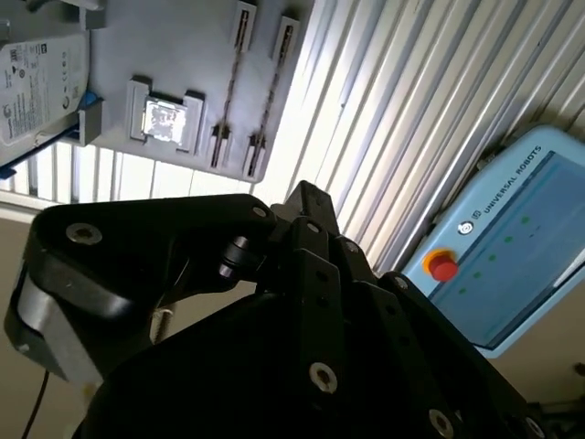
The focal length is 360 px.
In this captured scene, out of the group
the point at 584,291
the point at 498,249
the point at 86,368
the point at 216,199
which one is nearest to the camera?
the point at 86,368

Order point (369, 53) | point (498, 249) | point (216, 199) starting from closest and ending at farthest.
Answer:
1. point (216, 199)
2. point (369, 53)
3. point (498, 249)

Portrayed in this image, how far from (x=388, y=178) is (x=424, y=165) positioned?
0.135ft

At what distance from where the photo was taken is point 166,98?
12.86 inches

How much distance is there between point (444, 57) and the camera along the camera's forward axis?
33.3cm

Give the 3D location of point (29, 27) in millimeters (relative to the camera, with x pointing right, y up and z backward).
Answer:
(-160, 117, -219)

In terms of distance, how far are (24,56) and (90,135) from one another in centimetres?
10.0

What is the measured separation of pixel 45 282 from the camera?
69mm

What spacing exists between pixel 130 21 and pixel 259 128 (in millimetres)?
137

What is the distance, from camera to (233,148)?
35.5 centimetres

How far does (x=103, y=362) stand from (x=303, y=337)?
37 millimetres

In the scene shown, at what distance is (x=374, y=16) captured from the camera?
1.020 feet

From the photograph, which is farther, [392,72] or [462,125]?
[462,125]

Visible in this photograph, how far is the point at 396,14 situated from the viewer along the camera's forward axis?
311 mm

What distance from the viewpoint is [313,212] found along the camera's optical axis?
14.0 centimetres

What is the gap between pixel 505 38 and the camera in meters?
0.328

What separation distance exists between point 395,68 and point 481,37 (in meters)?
0.081

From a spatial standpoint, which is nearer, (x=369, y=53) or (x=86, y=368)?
(x=86, y=368)

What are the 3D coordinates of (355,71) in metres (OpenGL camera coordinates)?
(0.059, 0.136, -0.334)

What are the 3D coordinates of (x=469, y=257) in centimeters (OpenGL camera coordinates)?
(20.6, -4.5, -41.8)

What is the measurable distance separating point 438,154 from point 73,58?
13.63 inches

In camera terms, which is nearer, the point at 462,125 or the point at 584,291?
the point at 462,125

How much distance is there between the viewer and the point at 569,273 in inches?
17.70
